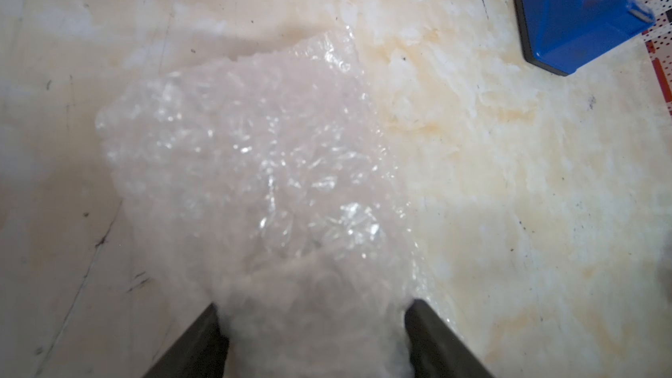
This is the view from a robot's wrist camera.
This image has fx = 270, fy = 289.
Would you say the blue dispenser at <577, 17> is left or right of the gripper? That's right.
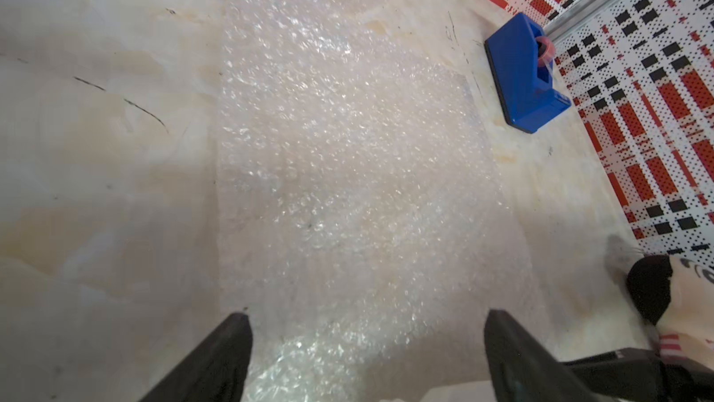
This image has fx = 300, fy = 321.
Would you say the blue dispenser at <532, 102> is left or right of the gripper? That's right.
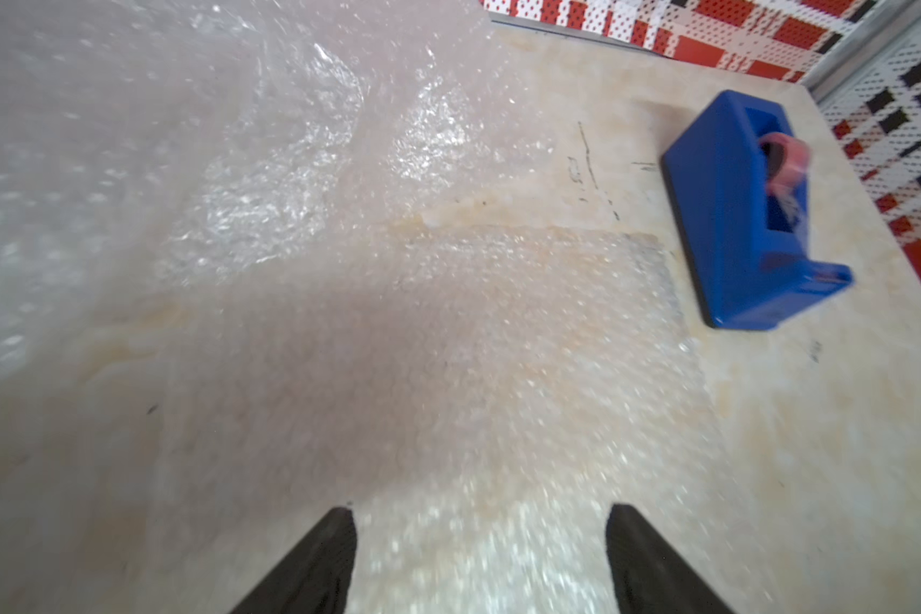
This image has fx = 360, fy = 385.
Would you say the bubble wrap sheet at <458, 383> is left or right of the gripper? That's left.
